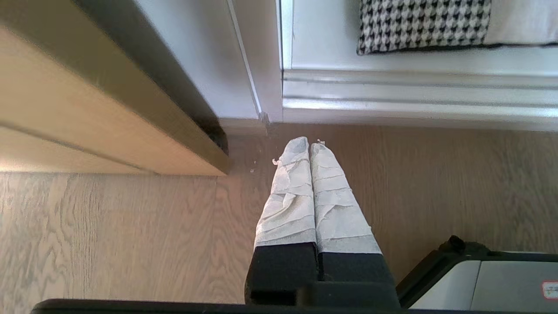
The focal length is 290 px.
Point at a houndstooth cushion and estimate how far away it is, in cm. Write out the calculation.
Position in the image: (403, 24)
Edge pixels: (360, 27), (487, 27)
Size in the image = 487 - 360 = 127 px
Real size ≈ 23.8 cm
Distance from the camera = focal length × real size / size in the image = 290 × 23.8 / 127 = 54.3 cm
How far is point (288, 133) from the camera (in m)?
0.69
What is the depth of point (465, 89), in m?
0.63
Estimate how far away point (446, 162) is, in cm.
67.3
